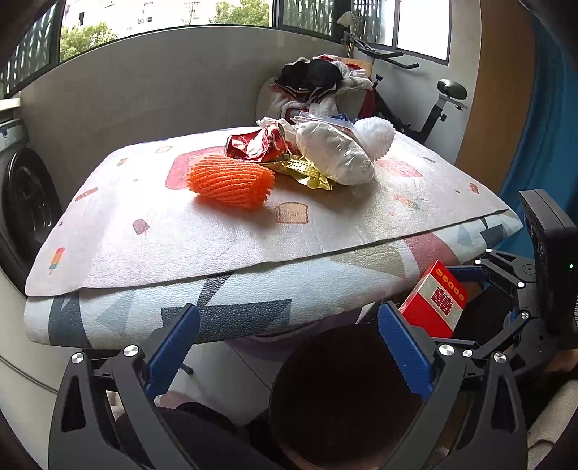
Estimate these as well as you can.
farther from camera (the exercise bike @ x=438, y=107 vs the gold wrapper @ x=307, y=172) = exercise bike
closest between the spot at pixel x=123, y=228 and the crumpled red wrapper @ x=257, y=145 = spot at pixel x=123, y=228
the spot at pixel x=99, y=289 camera depth (millimetres) = 173
depth gap the white plastic bag @ x=332, y=156 vs the carton @ x=434, y=300 (millimetres) = 89
the spot at pixel x=182, y=391 z-depth (millimetres) = 481
camera range to the spot at pixel x=262, y=395 (millimetres) = 508
the patterned table mat @ x=181, y=246 z-depth (millimetres) = 224
